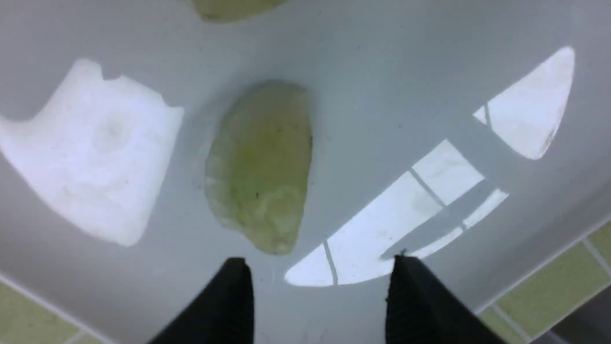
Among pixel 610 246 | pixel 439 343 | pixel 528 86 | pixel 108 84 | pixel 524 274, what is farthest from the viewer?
pixel 610 246

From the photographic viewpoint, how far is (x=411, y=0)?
15.3 centimetres

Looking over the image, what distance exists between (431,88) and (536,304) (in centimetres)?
12.1

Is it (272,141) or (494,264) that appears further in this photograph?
(494,264)

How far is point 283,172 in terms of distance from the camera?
0.16m

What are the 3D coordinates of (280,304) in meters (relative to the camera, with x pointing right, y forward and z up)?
(-0.009, 0.196, -0.049)

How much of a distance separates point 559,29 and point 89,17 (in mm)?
141

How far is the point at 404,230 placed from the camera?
0.19 m

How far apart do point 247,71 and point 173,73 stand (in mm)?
21

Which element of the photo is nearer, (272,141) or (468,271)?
(272,141)

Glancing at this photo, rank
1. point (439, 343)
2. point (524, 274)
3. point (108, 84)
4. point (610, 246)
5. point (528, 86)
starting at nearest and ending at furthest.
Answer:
1. point (439, 343)
2. point (108, 84)
3. point (528, 86)
4. point (524, 274)
5. point (610, 246)

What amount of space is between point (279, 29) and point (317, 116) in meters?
0.03

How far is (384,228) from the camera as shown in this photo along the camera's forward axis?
19.0cm

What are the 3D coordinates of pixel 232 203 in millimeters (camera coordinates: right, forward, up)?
(-22, 155, -9)

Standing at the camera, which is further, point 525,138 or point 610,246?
point 610,246

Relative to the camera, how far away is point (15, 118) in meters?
0.15

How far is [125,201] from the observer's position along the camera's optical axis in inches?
6.53

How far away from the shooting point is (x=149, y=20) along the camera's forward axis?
0.468 ft

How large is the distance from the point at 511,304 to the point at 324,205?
10.5 cm

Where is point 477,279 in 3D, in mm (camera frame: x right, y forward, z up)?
(67, 204, -42)

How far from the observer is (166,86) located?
0.15m

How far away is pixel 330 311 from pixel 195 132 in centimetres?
8.9

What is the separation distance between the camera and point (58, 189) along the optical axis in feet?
0.53
